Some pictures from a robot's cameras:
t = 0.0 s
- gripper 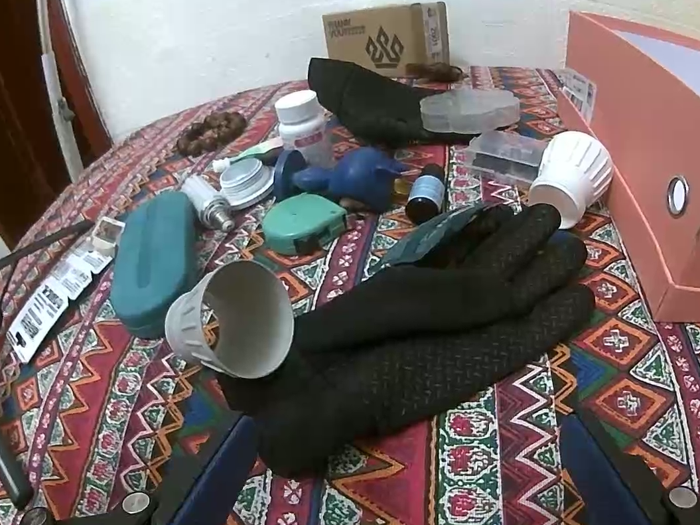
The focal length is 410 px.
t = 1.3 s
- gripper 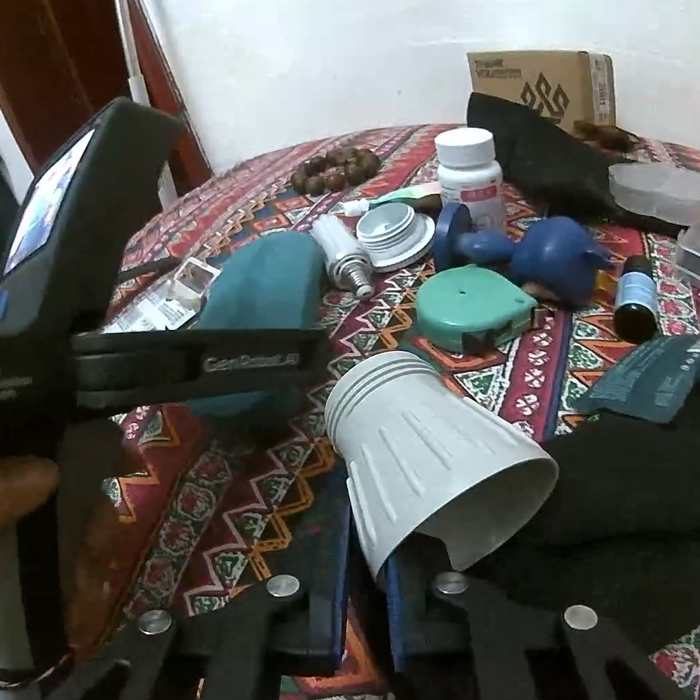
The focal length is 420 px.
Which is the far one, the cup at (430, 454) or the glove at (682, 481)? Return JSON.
{"estimate": "glove"}
